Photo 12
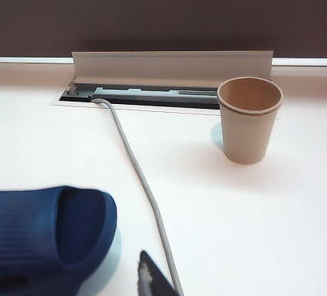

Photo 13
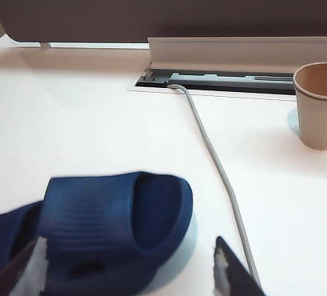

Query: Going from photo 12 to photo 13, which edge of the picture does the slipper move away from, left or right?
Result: left
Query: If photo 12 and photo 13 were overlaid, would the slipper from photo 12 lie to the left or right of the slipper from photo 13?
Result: left
